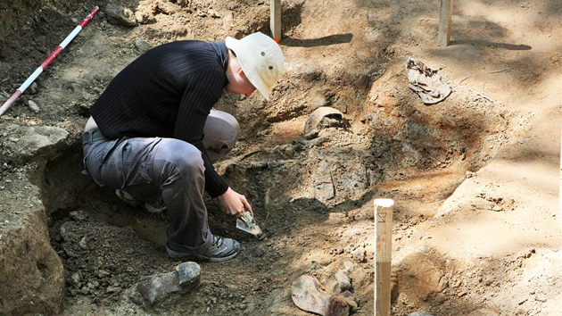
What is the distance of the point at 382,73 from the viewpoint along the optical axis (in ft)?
16.0

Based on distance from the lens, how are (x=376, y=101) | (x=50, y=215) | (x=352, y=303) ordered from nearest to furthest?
(x=352, y=303) → (x=50, y=215) → (x=376, y=101)

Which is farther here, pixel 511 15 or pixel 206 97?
pixel 511 15

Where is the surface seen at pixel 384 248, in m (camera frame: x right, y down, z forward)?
(0.43, 0.38, 2.72)

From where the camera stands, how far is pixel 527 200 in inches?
137

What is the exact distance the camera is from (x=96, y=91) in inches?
172

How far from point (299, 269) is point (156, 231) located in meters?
1.04

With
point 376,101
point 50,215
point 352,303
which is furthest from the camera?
point 376,101

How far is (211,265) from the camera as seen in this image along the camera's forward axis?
369 cm

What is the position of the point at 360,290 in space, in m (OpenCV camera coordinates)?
(0.40, 0.66, 3.25)

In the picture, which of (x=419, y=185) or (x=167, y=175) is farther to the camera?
(x=419, y=185)

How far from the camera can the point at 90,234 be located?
3.64 meters

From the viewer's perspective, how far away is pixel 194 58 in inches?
135

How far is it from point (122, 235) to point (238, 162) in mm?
1067

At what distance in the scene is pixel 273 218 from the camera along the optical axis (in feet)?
13.4

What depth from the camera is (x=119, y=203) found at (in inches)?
161

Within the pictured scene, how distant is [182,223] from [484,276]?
1583 millimetres

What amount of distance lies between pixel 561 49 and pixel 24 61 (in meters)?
3.83

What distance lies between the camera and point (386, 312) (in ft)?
9.43

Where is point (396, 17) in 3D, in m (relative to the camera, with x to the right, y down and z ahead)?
(0.92, -1.12, 5.21)

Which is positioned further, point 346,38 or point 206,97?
point 346,38

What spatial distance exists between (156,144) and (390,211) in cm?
141

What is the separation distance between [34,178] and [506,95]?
10.0 feet
